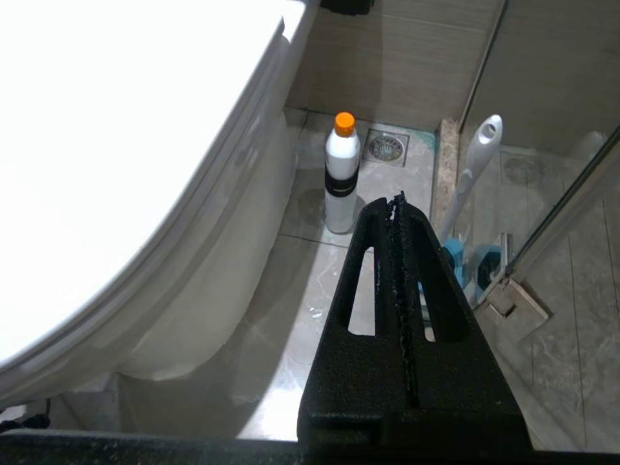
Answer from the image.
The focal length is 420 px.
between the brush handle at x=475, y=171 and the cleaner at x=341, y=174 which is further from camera cleaner
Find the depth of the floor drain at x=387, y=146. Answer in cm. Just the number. 97
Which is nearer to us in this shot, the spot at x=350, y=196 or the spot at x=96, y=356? spot at x=96, y=356
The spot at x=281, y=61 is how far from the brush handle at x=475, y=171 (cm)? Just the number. 26
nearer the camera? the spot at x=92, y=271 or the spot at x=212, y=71 spot at x=92, y=271
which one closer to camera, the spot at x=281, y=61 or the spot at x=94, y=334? spot at x=94, y=334
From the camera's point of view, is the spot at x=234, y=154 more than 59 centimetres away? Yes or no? No
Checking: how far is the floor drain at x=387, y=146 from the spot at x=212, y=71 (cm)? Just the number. 59
